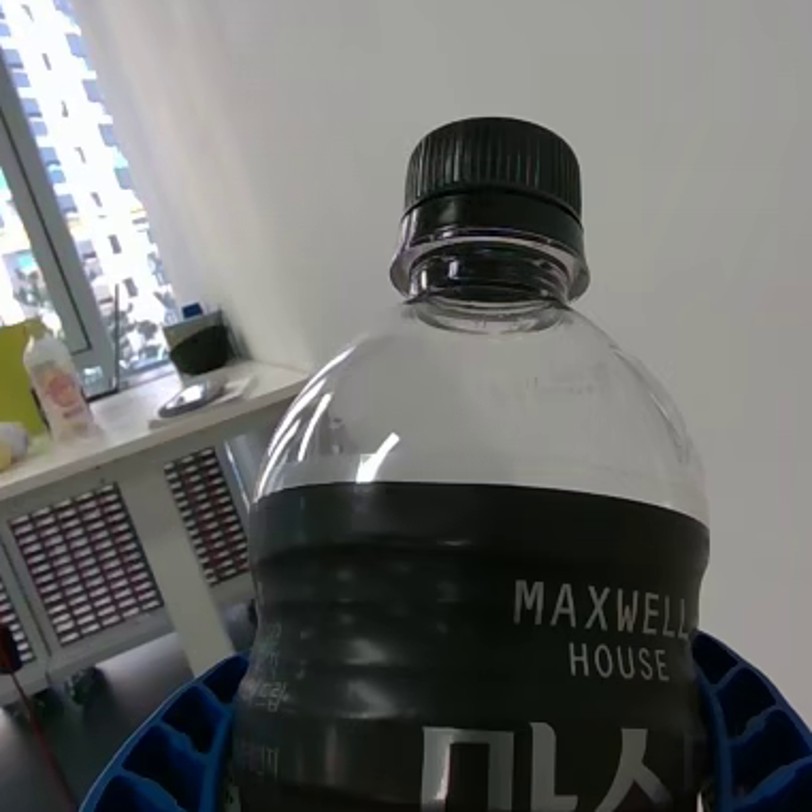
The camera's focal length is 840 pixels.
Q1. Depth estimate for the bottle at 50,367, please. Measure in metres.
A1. Around 1.37 m

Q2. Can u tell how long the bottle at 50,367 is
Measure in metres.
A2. Around 0.18 m

